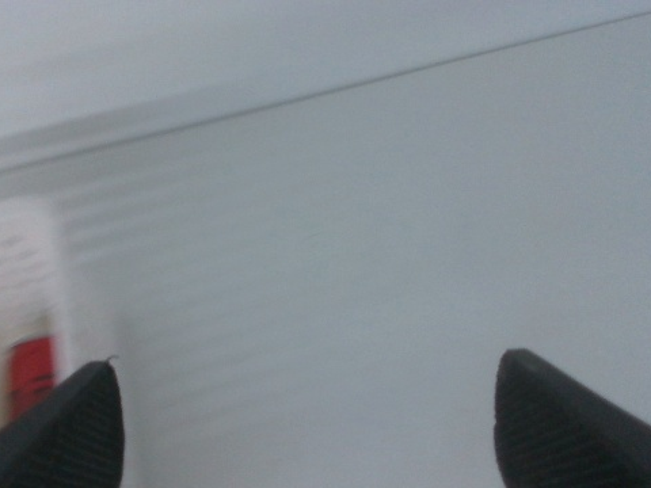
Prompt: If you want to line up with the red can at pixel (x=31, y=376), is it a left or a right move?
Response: Left.

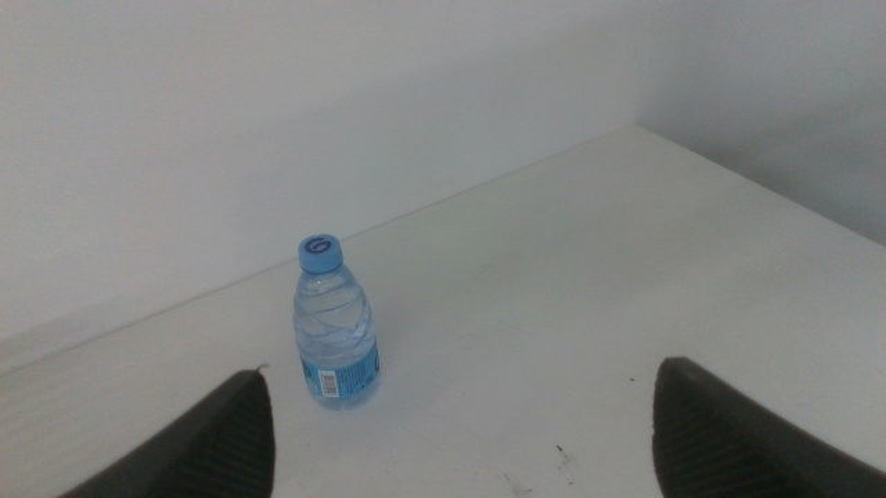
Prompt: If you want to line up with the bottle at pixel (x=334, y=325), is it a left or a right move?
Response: Left.

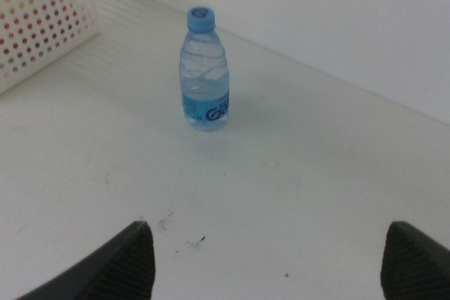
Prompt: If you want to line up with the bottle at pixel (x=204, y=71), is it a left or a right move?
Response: Left.

